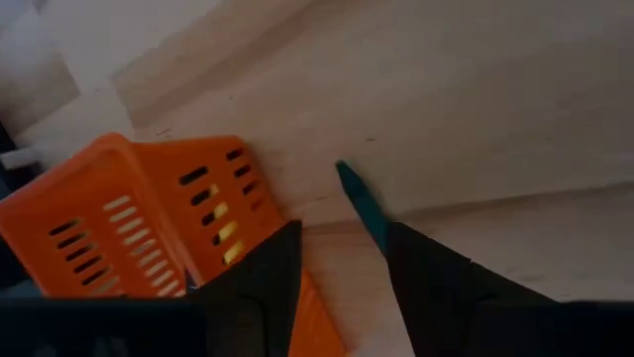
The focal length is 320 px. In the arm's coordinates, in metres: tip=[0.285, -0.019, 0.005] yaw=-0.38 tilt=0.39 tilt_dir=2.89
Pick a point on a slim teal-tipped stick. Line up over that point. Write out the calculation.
Slim teal-tipped stick: at (361, 204)
Spot straight below the gripper: (362, 214)
Error right in the image ≈ -0.001 m
Error up in the image ≈ 0.004 m
Image right, in the arm's axes = (cos(yaw), sin(yaw)) = (cos(-0.38), sin(-0.38)) = (0.929, -0.371)
Image up, in the arm's axes = (-sin(yaw), cos(yaw)) = (0.371, 0.929)
Move = error right × image right + error up × image up = -0.001 × (0.929, -0.371) + 0.004 × (0.371, 0.929) = (0.001, 0.004) m
Goal = tip + move = (0.285, -0.019) + (0.001, 0.004) = (0.286, -0.015) m
Length of the move = √(0.001² + 0.004²) = 0.004 m
Lined up to begin with (within 0.02 m)? 0.004 < 0.02, so yes
